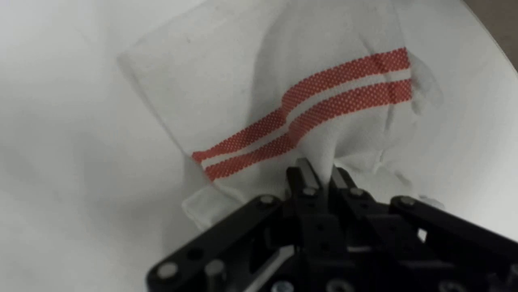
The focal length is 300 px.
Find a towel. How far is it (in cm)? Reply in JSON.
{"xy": [277, 81], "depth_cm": 17.2}
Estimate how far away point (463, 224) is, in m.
0.110
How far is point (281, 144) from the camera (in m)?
0.180
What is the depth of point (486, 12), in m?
0.186
